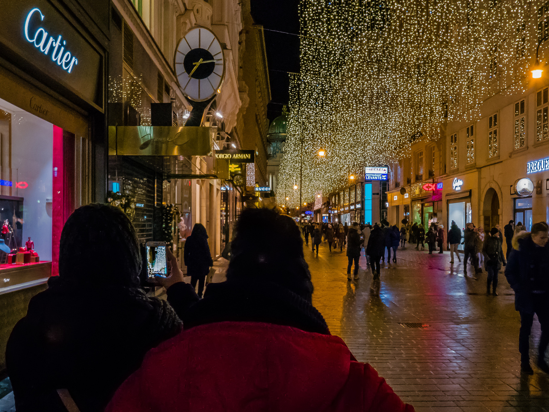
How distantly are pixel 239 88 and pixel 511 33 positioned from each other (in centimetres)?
1885

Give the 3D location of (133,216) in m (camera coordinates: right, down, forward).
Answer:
(-2.80, 0.22, 9.72)

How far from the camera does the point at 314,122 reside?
30075mm

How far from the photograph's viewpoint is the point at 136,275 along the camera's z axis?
7.26ft

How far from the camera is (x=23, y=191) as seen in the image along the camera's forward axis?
711cm

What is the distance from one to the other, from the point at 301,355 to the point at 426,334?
302 inches

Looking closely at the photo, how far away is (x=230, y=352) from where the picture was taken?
3.93 feet

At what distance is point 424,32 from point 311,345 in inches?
678

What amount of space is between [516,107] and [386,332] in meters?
19.1

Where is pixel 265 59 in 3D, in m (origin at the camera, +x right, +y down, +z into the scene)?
(-1.07, -18.01, 59.42)

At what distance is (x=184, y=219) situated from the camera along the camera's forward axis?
17.2 m

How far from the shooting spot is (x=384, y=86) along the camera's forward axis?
2131 cm

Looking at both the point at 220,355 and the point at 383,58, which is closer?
the point at 220,355

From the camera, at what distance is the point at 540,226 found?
6.35 metres

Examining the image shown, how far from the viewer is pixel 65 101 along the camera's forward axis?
7.18m

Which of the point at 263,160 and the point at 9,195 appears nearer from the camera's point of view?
the point at 9,195

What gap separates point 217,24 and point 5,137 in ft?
55.9

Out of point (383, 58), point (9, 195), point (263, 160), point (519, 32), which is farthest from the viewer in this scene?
point (263, 160)

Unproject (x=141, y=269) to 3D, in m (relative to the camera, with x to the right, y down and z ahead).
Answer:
(-0.70, 0.34, 2.59)

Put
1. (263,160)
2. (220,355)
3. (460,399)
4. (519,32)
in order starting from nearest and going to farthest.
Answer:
(220,355), (460,399), (519,32), (263,160)

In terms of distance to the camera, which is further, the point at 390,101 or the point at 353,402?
the point at 390,101

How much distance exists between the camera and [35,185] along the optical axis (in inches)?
290

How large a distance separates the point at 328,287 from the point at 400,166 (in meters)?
33.8
